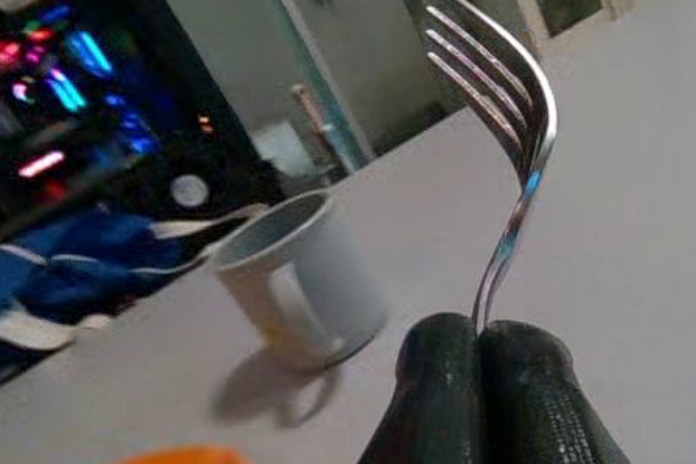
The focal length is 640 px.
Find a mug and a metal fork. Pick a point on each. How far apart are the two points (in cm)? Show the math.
Mug: pixel (300, 281), depth ≈ 32.7 cm
Metal fork: pixel (510, 104), depth ≈ 12.0 cm
Offset across the image ≈ 8.6 cm
Depth offset = 32.7 − 12.0 = 20.7 cm
Total distance = √(offset across the image² + depth offset²) = √(8.6² + 20.7²) = 22.4 cm
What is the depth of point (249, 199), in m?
0.992
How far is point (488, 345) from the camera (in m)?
0.092
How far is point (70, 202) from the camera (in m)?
0.932
